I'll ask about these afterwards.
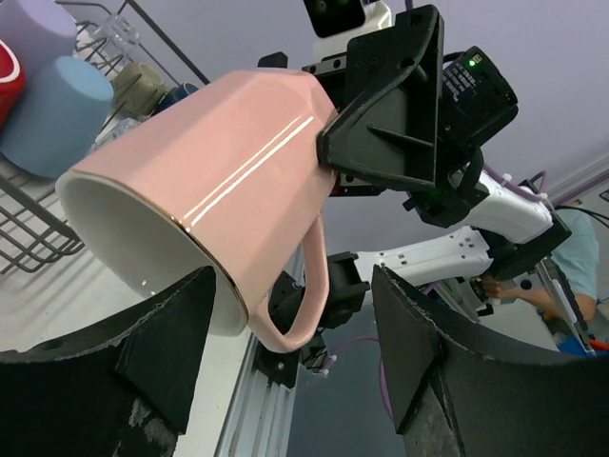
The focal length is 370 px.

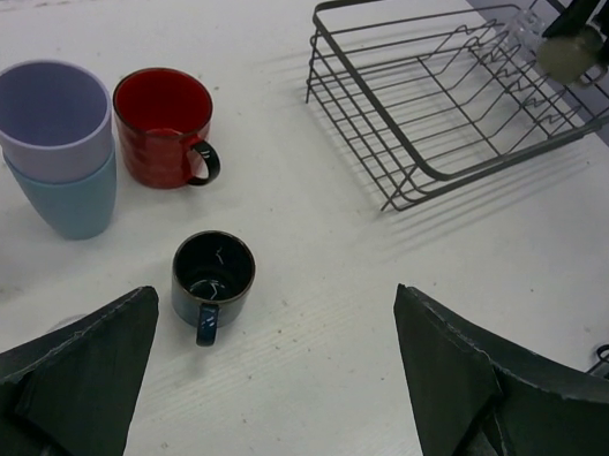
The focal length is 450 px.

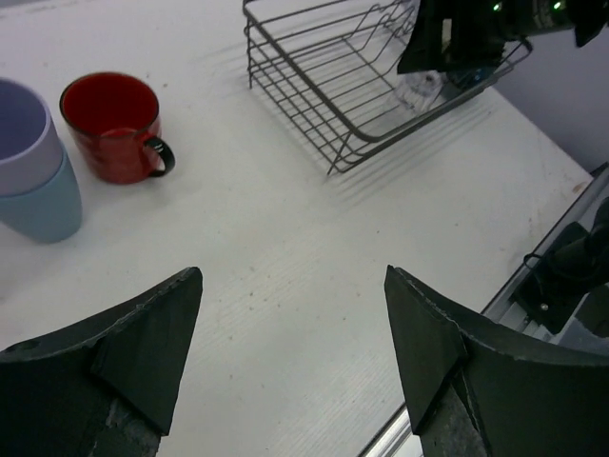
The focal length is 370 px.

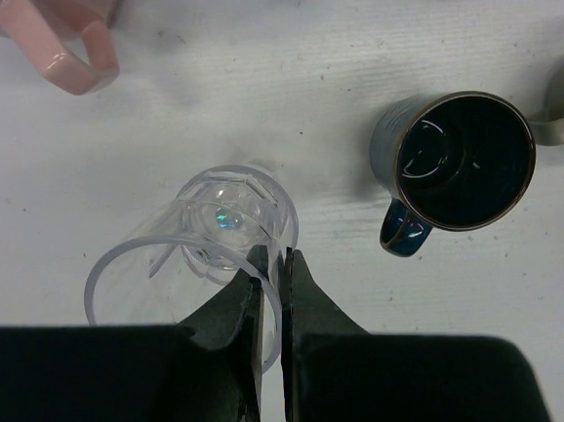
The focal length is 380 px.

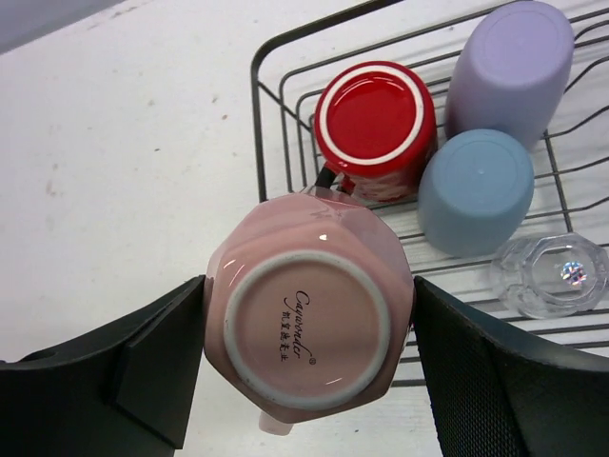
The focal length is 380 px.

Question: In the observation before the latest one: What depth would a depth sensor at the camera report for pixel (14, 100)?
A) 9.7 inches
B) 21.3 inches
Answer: A

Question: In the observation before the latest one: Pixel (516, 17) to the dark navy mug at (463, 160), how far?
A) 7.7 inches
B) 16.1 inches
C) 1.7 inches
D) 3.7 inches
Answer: D

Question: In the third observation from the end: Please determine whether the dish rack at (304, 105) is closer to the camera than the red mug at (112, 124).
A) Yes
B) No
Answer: B

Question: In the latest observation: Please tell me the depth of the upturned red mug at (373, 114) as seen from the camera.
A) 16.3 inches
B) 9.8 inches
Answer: B

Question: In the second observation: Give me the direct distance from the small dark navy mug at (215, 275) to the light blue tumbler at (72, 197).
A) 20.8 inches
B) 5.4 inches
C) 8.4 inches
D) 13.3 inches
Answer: B

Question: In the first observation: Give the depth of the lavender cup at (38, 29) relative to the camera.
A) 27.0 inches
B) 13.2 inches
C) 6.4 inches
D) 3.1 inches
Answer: B

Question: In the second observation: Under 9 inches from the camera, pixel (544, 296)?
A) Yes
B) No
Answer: B

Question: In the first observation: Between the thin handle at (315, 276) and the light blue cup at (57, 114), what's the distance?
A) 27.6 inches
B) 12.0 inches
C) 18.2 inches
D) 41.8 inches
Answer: B

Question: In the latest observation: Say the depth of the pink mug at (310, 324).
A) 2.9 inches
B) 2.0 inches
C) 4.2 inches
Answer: C

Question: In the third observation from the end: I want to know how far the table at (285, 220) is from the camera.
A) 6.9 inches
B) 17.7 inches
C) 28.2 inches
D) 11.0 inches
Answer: B

